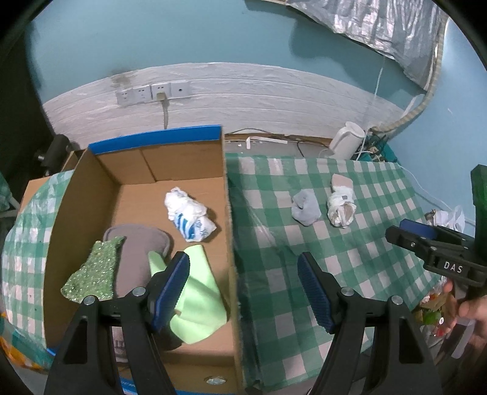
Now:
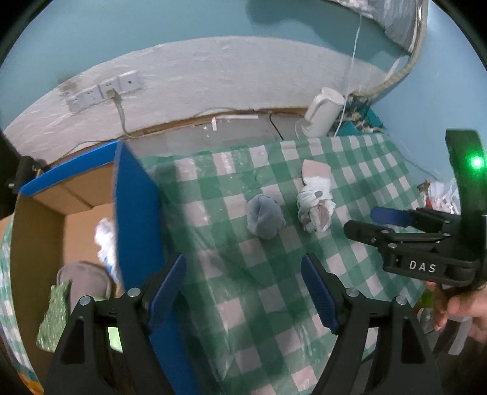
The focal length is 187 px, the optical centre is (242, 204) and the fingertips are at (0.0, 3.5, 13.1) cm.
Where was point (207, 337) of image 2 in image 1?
[255, 297]
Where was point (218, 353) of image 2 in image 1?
[262, 315]
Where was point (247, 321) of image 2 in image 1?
[287, 288]
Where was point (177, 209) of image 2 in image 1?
[241, 193]
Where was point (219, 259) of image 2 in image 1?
[270, 235]
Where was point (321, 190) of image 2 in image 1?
[346, 195]
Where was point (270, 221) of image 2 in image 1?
[311, 209]
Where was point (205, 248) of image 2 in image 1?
[260, 224]
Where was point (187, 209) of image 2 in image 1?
[247, 194]
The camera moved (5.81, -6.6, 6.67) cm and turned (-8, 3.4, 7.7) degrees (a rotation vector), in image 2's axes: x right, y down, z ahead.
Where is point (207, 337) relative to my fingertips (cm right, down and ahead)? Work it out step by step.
Same point in image 1: (255, 297)
Lens distortion: too large to triangulate
Depth by eye ≈ 17.5 cm
Right of the camera ≈ -4.1 cm
Down from the camera ≈ 15.5 cm
Offset = (right, down, depth) - fingertips = (-4.1, 15.5, 17.5) - (0.0, 3.5, 13.1) = (-4.1, 12.0, 4.4) cm
Between the fingers? no
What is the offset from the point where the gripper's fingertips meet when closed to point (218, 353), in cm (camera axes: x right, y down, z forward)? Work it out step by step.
Same point in image 1: (262, 315)
Lens distortion: too large to triangulate
Depth by eye ≈ 16.8 cm
Right of the camera ≈ -2.8 cm
Down from the camera ≈ 17.7 cm
Offset = (right, down, depth) - fingertips = (-2.8, 17.7, 16.8) - (0.0, 3.5, 13.1) = (-2.8, 14.2, 3.7) cm
Between the fingers? no
